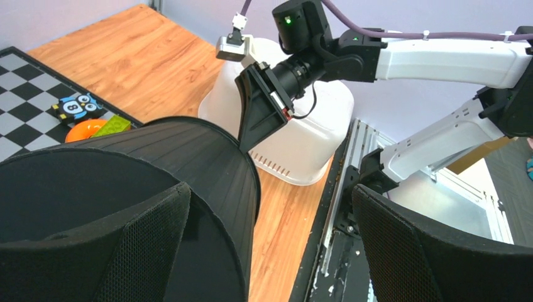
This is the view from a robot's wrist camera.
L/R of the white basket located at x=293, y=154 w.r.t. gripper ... right
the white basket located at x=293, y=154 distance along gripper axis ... 12 inches
